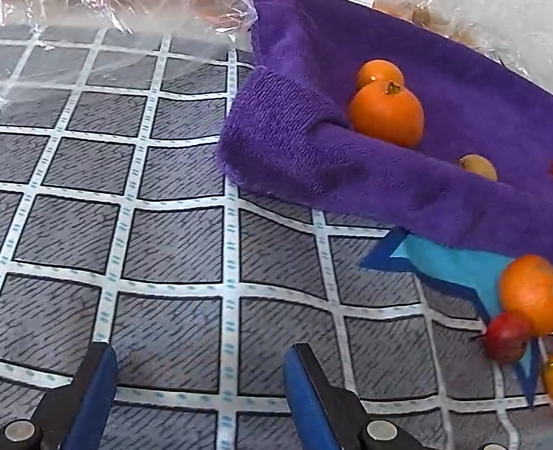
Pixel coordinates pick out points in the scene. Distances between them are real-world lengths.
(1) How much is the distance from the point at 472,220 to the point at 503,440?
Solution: Approx. 4.0 inches.
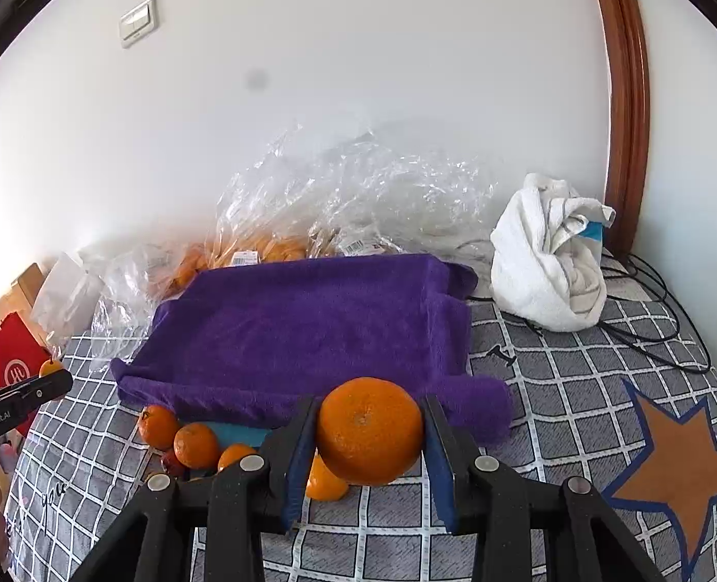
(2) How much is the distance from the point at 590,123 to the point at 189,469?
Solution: Approx. 28.2 inches.
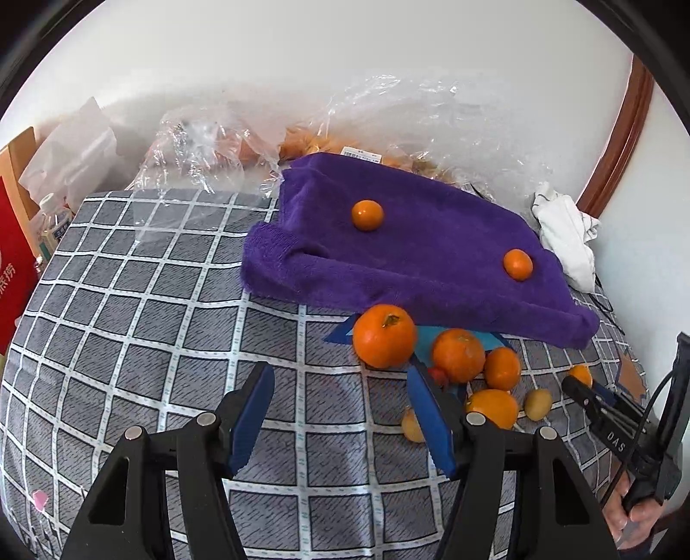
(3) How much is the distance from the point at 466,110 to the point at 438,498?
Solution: Approx. 20.8 inches.
